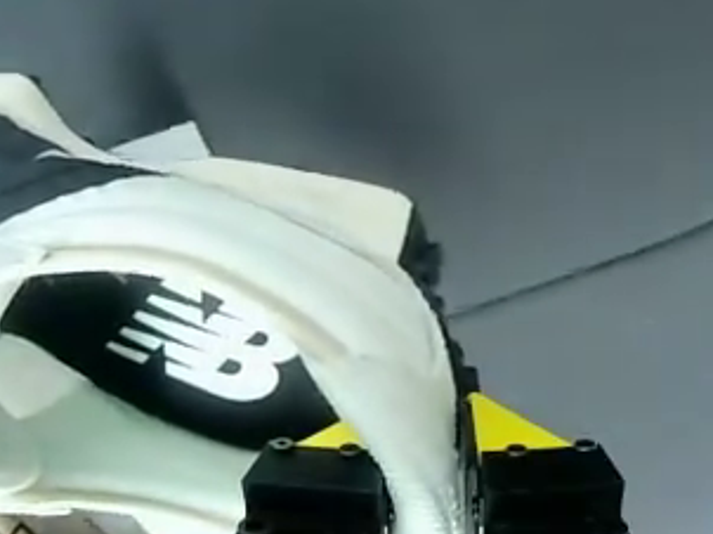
**How far away from the viewer does the point at column 506, row 62 sit in millimeters? A rough figure will do. Digits only.**
270

**Please report the distance between the lens and the point at column 551, row 20. Use millimeters. A rough figure will do. Digits only.**
250

**Where along the depth axis is the point at column 544, row 20, counting from the camera in millimeters? A rough figure will do. Digits only.**
252

**What's farther from the viewpoint: the point at column 362, row 275 or the point at column 626, row 360?**
point at column 626, row 360

